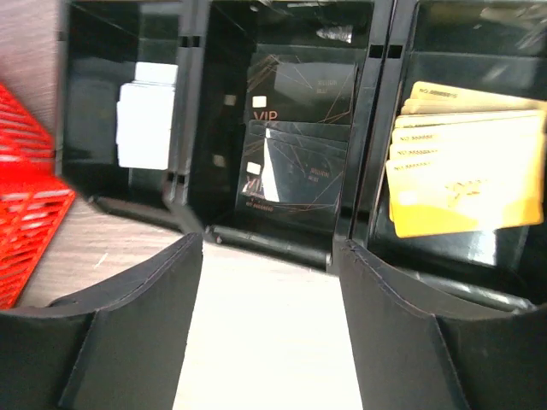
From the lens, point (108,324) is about 6.8 cm away.
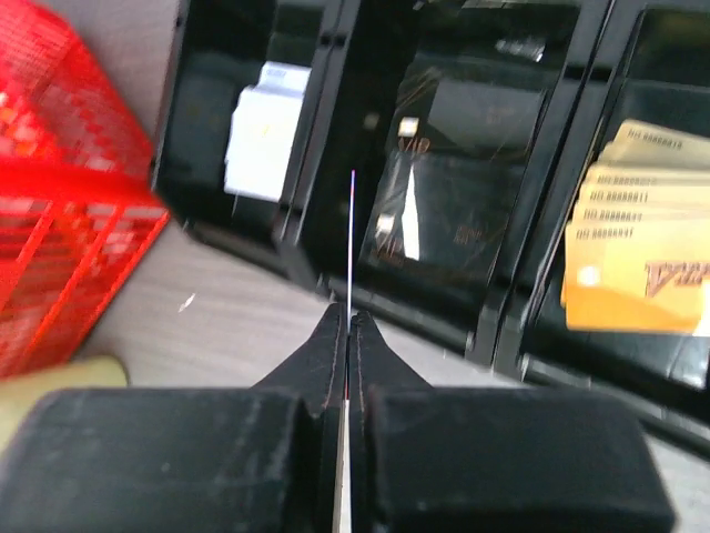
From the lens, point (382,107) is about 26.1 cm away.
